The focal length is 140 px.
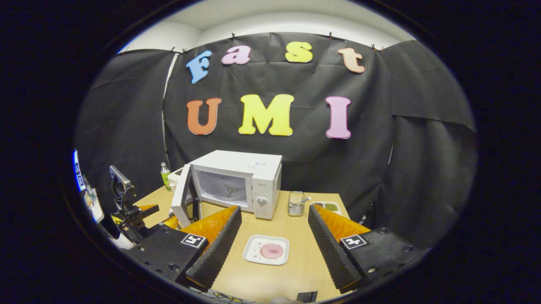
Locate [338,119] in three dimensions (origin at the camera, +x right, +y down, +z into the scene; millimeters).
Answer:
(414, -252, 733)

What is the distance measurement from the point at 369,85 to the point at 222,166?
104.1 centimetres

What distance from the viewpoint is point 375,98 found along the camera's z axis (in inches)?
24.37

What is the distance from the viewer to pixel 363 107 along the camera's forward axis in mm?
668

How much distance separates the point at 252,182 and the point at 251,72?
2.670 feet

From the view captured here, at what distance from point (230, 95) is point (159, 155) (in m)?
0.71

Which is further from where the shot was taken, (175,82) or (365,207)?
(365,207)

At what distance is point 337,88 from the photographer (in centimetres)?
68.6

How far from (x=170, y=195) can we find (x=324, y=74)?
1.31 meters

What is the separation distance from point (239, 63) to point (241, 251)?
1197 mm

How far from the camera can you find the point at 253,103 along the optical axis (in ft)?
2.73

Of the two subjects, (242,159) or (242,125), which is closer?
(242,159)

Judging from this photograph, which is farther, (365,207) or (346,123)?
(365,207)

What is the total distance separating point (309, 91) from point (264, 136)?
0.45 metres

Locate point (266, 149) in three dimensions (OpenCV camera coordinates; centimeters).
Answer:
(-3.4, -4.5, 89.0)

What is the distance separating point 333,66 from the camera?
0.64 metres

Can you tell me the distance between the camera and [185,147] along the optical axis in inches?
33.01

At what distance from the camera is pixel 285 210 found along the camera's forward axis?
607mm

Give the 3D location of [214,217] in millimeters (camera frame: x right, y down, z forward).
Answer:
(-56, 69, 111)

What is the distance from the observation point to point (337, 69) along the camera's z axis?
63.7 centimetres

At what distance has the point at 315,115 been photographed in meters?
0.77
